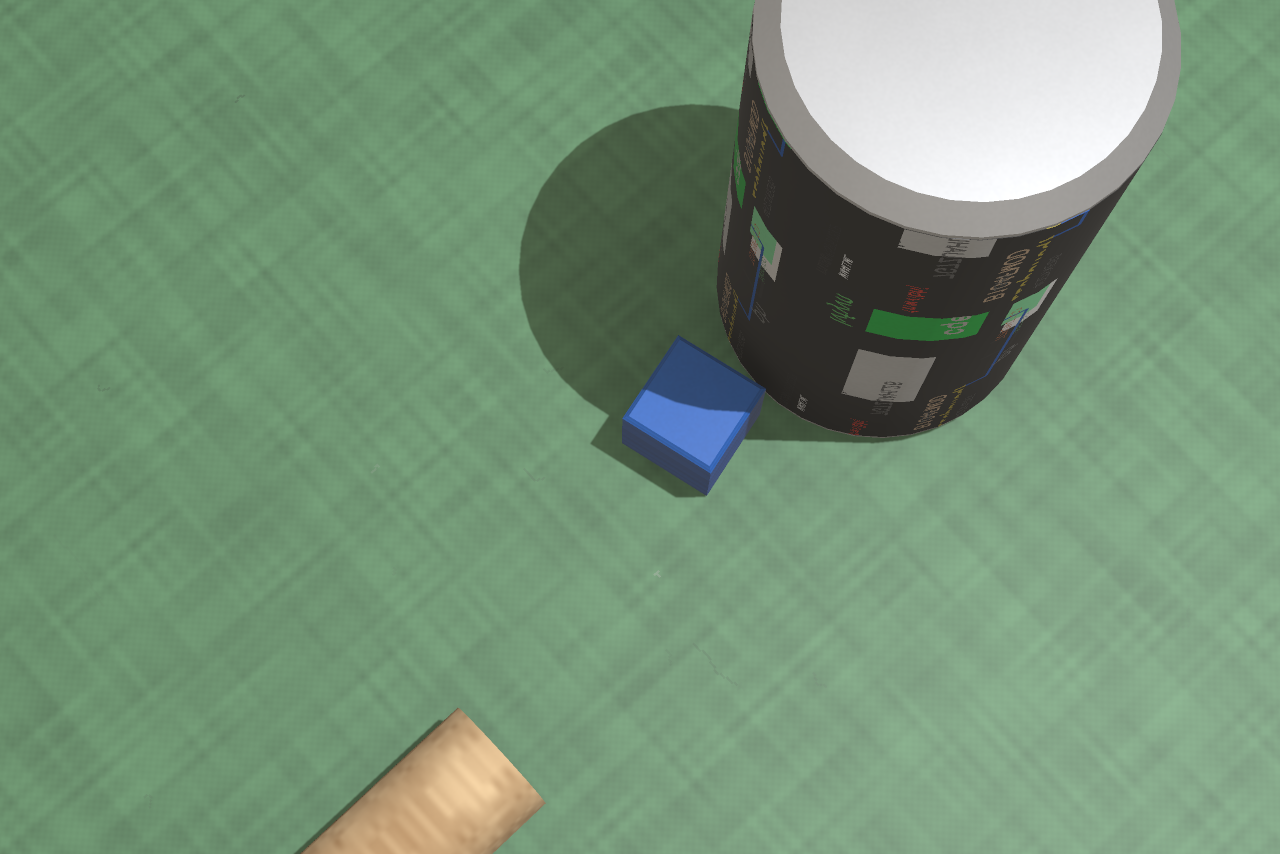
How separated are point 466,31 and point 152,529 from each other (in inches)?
5.03

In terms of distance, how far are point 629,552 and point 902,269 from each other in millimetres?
112

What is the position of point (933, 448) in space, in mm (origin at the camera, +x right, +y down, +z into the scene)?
(61, 4, 405)

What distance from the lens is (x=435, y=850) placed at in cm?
35.9

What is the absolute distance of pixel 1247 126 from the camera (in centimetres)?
42.5

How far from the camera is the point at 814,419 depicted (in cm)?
39.9

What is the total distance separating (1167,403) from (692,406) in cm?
10.2

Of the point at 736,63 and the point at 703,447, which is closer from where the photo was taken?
the point at 703,447

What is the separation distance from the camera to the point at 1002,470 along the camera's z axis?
1.325 feet

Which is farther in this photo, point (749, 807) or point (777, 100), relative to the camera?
point (749, 807)

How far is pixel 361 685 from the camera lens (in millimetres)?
391

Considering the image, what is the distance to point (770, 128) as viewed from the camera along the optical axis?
0.301 m

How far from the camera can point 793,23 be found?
0.296m

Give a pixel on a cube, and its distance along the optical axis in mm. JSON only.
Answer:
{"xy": [692, 415], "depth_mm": 385}

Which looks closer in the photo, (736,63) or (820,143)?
(820,143)

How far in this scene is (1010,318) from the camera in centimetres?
33.8

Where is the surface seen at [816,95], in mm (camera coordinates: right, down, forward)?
(26, -50, 293)

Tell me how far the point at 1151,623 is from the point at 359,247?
0.182m
